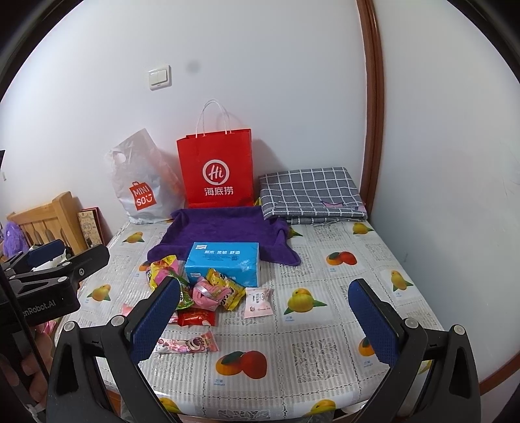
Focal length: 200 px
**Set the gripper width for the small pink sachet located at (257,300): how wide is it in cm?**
4.8 centimetres

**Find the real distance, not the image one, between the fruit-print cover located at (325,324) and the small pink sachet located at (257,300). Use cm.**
13.6 centimetres

